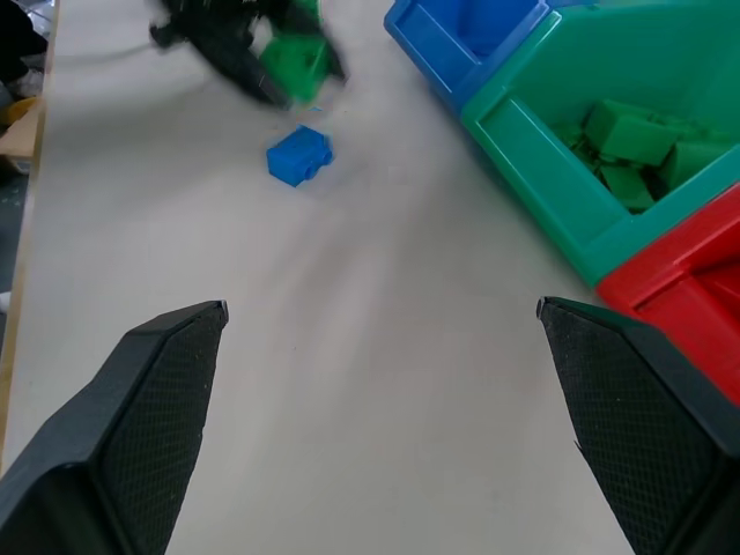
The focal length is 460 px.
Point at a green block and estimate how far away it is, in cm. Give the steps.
Pixel: (626, 132)
Edges: (625, 160), (637, 107)
Span in the image = sqrt((637 - 625)^2 + (160 - 107)^2) = 54 px
Physical span ≈ 3.1 cm
Depth = focal length * physical span / span in the image = 460 * 3.1 / 54 = 26.4 cm
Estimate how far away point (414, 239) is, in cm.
23.2
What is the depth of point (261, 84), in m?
0.257
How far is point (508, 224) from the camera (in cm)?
23.6
